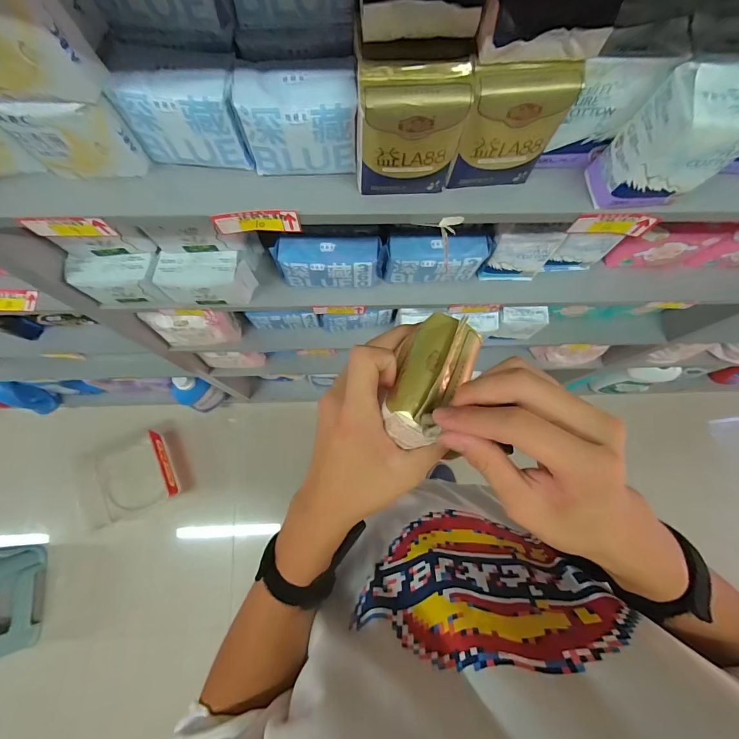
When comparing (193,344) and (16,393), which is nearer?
(193,344)

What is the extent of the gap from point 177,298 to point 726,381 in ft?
6.48

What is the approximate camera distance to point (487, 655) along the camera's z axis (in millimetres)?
235

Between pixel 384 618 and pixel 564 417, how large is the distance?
0.21m

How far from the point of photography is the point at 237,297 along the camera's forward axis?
1.995 ft

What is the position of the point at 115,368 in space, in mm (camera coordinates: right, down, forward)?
(-921, -4, 1367)

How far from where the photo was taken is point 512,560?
33.0 centimetres

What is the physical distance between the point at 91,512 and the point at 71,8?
1699mm

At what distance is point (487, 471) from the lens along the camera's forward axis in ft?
0.76

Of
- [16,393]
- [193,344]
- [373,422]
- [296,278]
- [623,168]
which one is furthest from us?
[16,393]

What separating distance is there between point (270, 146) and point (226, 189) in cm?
14.5

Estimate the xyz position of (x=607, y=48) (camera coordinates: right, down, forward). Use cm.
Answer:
(20.3, -27.3, 32.1)

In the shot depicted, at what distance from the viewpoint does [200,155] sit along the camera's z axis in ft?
1.26

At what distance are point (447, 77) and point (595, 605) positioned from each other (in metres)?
0.42

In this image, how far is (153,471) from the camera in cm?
149.3

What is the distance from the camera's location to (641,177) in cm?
36.0

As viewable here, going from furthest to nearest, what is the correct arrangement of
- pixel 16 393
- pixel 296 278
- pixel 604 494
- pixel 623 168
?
pixel 16 393, pixel 296 278, pixel 623 168, pixel 604 494

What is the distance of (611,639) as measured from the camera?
240 mm

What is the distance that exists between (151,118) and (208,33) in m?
0.09

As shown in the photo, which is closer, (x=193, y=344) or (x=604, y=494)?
(x=604, y=494)

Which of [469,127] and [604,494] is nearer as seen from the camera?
[604,494]

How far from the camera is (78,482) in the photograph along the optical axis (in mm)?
1531

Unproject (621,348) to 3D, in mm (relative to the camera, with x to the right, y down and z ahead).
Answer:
(674, -56, 1008)
